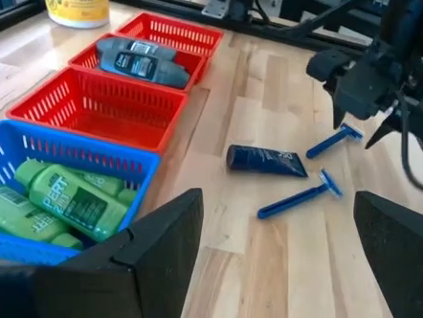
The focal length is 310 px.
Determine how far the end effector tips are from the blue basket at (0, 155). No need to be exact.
30 cm

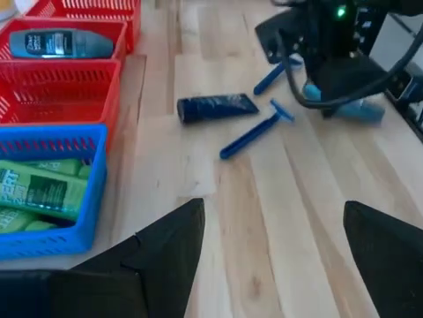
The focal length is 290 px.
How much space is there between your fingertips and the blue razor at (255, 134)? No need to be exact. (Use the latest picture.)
24 cm

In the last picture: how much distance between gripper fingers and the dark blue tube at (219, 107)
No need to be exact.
27 cm

